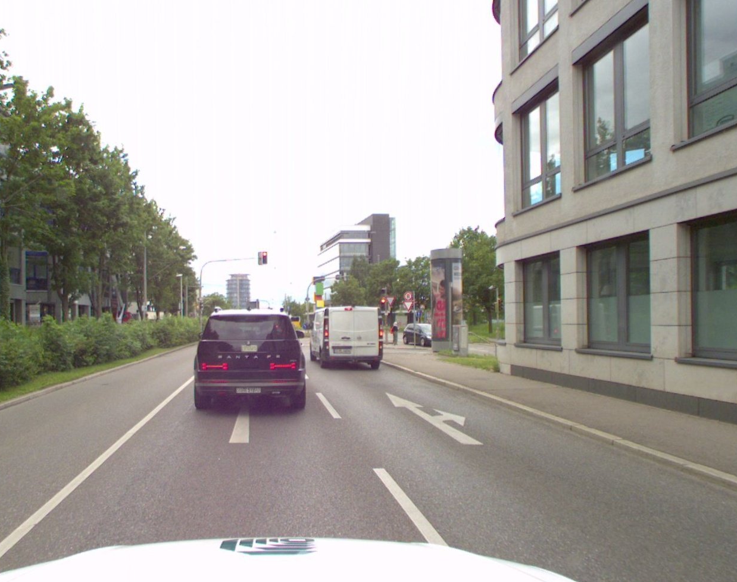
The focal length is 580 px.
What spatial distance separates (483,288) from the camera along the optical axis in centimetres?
5950

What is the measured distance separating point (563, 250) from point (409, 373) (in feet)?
18.1

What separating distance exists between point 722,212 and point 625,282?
7.56ft

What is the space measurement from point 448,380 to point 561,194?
4492mm

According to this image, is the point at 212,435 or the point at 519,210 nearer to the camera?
the point at 212,435

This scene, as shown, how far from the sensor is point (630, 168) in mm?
10700

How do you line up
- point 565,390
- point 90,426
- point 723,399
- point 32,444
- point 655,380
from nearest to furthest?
point 32,444
point 90,426
point 723,399
point 655,380
point 565,390

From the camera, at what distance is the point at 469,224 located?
79436 mm

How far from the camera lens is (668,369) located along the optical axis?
9.72m

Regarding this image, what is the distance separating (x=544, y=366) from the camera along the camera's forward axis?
529 inches

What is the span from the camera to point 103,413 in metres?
8.98

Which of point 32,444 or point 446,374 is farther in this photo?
point 446,374

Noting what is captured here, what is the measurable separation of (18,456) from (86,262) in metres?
29.5

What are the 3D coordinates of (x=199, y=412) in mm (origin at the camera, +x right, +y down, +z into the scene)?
(-2836, 1978, 9126)

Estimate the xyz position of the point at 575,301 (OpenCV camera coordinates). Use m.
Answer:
(3.85, 0.24, 12.24)

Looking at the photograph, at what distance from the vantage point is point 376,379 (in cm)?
1469

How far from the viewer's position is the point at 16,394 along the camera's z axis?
429 inches

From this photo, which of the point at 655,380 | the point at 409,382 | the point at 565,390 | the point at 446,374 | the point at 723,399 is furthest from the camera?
the point at 446,374

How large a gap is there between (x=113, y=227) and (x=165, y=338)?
7.72 m

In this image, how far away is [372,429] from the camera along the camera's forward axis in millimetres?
7875

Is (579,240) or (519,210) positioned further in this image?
(519,210)

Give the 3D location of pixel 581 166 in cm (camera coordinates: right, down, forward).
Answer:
(396, -236, 1240)

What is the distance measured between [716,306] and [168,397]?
8.99 m
